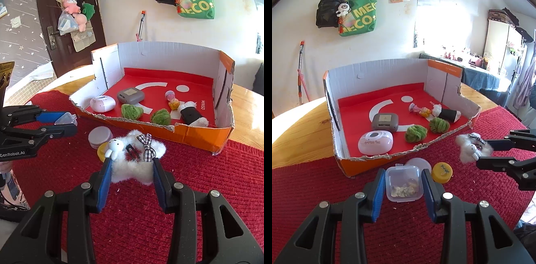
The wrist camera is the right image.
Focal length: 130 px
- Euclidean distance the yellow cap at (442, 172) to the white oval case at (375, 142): 9.7 cm
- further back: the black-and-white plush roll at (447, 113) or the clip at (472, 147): the black-and-white plush roll
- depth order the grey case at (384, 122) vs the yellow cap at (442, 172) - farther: the grey case
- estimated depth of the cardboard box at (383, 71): 28.2 cm
